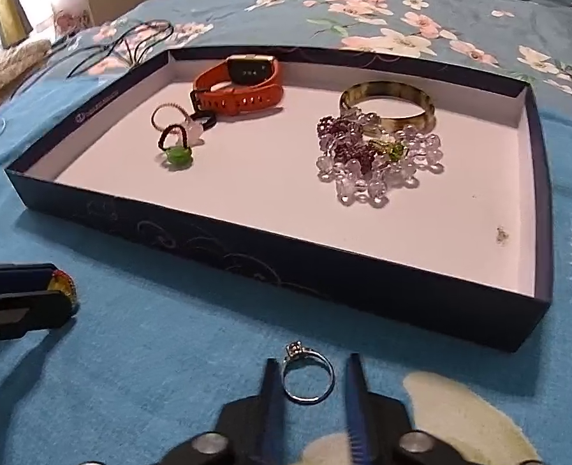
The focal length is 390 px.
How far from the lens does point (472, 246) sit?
158mm

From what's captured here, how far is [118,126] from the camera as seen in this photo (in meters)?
0.283

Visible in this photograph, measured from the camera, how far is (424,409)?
112mm

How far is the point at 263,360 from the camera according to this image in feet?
0.437

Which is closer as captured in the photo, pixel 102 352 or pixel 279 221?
pixel 102 352

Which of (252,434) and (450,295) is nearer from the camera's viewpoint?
(252,434)

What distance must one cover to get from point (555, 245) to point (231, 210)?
0.159 metres

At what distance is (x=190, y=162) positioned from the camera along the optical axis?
227 mm

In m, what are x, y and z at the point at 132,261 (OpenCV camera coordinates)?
(-0.073, 0.012, 0.177)

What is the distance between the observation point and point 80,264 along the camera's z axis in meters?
0.180

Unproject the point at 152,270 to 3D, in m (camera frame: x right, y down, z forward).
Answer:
(-0.061, 0.016, 0.171)

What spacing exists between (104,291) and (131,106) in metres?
0.193

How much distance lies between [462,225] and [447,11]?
2.597 ft

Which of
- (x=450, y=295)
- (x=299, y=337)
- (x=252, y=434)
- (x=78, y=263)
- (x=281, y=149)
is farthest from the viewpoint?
(x=281, y=149)

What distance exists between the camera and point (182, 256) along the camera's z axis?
172 millimetres

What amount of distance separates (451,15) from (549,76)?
0.985 ft

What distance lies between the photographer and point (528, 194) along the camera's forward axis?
16.4 cm

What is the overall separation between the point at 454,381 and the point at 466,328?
0.062ft

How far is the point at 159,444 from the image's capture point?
11.4 centimetres

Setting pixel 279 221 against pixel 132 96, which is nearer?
pixel 279 221

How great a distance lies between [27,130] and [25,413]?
1.015 ft

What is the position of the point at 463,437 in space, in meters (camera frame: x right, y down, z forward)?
(0.056, 0.064, 0.102)

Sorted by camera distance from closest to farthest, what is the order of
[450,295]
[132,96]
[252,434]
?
1. [252,434]
2. [450,295]
3. [132,96]
